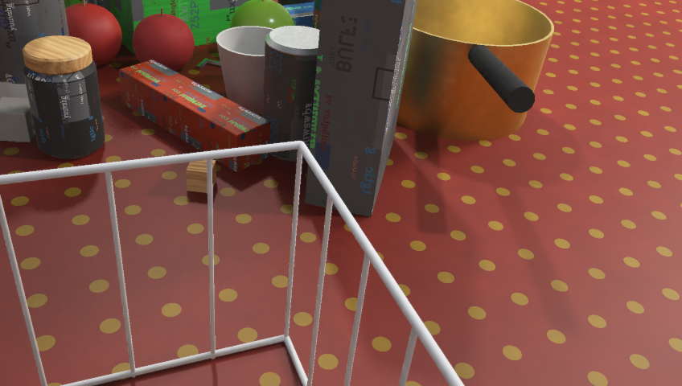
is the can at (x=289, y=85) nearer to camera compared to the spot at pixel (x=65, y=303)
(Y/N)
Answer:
N.
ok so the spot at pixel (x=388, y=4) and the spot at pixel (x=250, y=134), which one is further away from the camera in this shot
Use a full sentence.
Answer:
Of the spot at pixel (x=388, y=4) and the spot at pixel (x=250, y=134), the one farther from the camera is the spot at pixel (x=250, y=134).
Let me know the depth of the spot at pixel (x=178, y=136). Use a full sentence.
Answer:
The distance from the camera to the spot at pixel (x=178, y=136) is 67.2cm.
